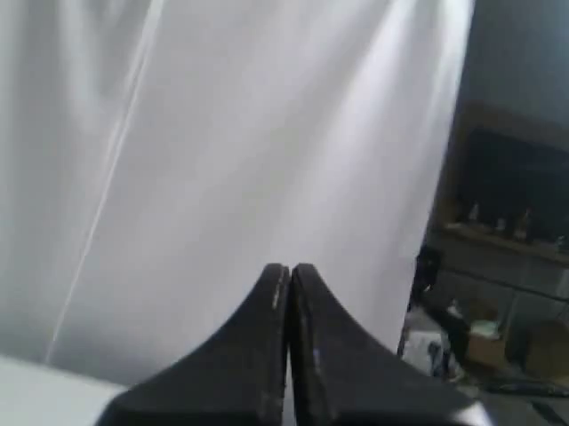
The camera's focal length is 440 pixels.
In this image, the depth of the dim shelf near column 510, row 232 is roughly 3.560 m.
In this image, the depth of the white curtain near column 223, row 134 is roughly 0.829 m.
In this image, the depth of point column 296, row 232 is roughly 0.854 m.
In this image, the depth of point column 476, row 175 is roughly 3.541 m.
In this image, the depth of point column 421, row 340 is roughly 2.939 m.
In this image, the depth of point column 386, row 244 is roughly 0.861 m.
